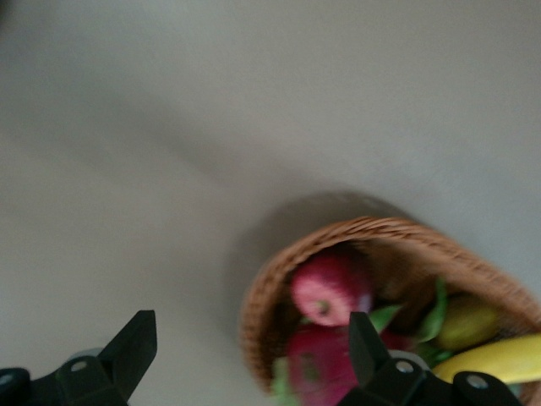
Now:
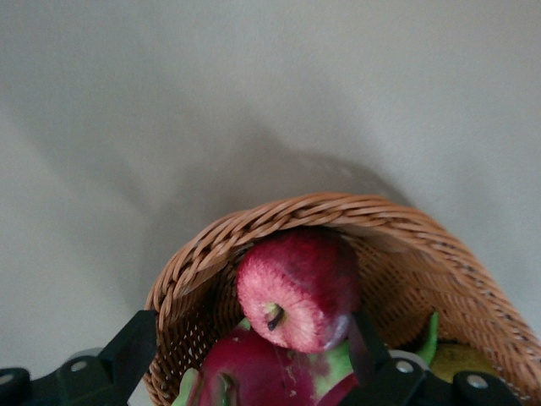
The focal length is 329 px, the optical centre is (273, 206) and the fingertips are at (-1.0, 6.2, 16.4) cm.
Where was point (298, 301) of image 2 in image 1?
[333, 295]
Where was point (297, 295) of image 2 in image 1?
[332, 291]
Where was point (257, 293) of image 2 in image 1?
[307, 297]
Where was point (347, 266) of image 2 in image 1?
[359, 263]
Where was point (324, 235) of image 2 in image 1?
[340, 249]
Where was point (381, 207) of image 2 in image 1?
[369, 223]
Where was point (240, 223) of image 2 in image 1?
[285, 258]
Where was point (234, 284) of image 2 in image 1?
[291, 295]
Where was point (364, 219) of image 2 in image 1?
[361, 233]
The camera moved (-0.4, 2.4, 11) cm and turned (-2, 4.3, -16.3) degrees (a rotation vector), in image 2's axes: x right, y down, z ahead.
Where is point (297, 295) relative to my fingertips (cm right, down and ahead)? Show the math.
Match in image 1: (332, 291)
Lens distortion: small
With the camera's turn undone = (332, 291) rotated by (2, -4.3, 16.3) degrees = (283, 288)
Disparity in x = 283 - 297 = -14 px
Pixels from centre = 283 - 273 = 10 px
Depth = (focal length * move right - pixels from centre * move ahead) / disparity = (329 * (-0.4) - 10 * 11) / (-14) = (-131.6 - 110) / (-14) = -241.6 / (-14) = 17.3 cm
Right of the camera = (x - centre x) * depth / focal length = (297 - 273) * 17.3 / 329 = 1.3 cm
Down from the camera = (y - centre y) * depth / focal length = (295 - 206) * 17.3 / 329 = 4.7 cm
Offset = (right, down, depth) - fingertips = (1.3, 4.7, 17.3) - (-1.0, 6.2, 16.4) = (2.3, -1.5, 0.9) cm
Between the fingers? maybe
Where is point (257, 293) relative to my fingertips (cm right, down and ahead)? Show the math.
Match in image 1: (307, 297)
Lens distortion: small
With the camera's turn undone = (307, 297) rotated by (2, -4.3, 16.3) degrees = (257, 287)
Disparity in y = 287 - 293 = -6 px, too small to triangulate
Estimated depth ~ 18.6 cm
Right of the camera = (x - centre x) * depth / focal length = (257 - 273) * 18.6 / 329 = -0.9 cm
Down from the camera = (y - centre y) * depth / focal length = (293 - 206) * 18.6 / 329 = 4.9 cm
Offset = (right, down, depth) - fingertips = (-0.9, 4.9, 18.6) - (-1.0, 6.2, 16.4) = (0.1, -1.3, 2.2) cm
Between the fingers? no
